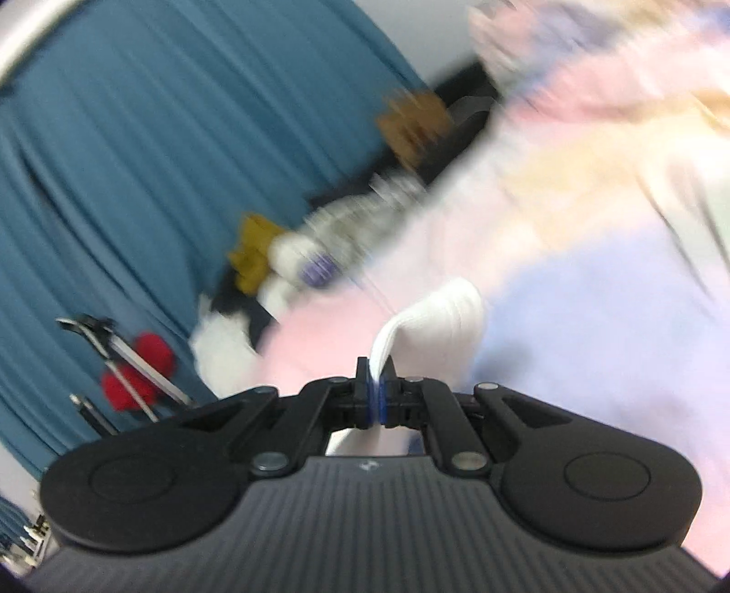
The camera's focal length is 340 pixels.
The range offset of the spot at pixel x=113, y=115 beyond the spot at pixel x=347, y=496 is 98.9 cm.
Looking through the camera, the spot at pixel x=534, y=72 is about 60.7 cm away.
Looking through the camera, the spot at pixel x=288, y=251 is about 98.9 cm away.
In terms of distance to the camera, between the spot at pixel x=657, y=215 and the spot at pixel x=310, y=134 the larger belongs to the spot at pixel x=310, y=134.
